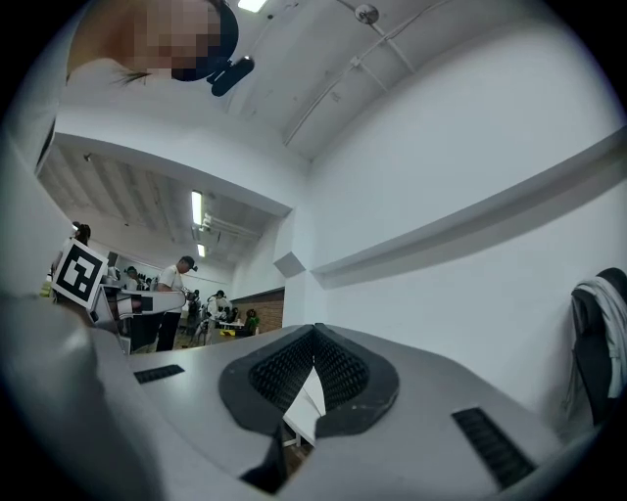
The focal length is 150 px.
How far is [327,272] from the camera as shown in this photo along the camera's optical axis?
1283 mm

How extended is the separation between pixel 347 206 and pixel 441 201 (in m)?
0.639

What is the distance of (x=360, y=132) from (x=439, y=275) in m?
1.440

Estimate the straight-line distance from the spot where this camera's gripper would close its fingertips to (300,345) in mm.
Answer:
19

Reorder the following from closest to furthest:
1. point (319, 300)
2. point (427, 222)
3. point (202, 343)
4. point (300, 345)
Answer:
point (300, 345)
point (427, 222)
point (319, 300)
point (202, 343)

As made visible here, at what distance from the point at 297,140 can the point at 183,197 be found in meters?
2.934

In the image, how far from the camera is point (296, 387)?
0.083m

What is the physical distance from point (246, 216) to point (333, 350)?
11.581ft

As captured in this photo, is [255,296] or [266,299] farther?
[255,296]

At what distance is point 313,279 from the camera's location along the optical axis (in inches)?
49.06

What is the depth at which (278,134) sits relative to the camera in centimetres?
174.0

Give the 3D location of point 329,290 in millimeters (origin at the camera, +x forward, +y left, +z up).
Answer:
(1208, -126, -325)

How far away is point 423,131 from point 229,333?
108.17 inches

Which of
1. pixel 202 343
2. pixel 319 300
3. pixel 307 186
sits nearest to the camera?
pixel 319 300

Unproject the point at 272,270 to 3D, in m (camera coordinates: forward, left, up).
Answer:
(2.090, 0.602, -0.281)

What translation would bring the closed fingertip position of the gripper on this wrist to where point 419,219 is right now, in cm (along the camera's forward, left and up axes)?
(50.6, -50.7, 20.3)

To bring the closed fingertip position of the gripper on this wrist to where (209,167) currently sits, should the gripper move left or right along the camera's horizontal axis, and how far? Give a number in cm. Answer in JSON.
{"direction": "left", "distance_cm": 93.2}

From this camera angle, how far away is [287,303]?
1.352 meters

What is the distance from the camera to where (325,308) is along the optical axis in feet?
3.872

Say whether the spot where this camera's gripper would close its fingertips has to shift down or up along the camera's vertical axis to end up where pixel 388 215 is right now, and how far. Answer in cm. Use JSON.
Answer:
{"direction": "up", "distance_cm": 25.0}

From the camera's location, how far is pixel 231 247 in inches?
178.99

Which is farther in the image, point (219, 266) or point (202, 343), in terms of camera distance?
point (219, 266)

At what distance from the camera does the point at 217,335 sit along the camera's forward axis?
152.9 centimetres

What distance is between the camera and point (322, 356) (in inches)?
3.72

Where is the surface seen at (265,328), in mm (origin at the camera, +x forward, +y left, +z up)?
(2096, 754, -1200)

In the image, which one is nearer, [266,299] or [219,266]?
[266,299]

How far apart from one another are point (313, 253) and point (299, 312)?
19.79 inches
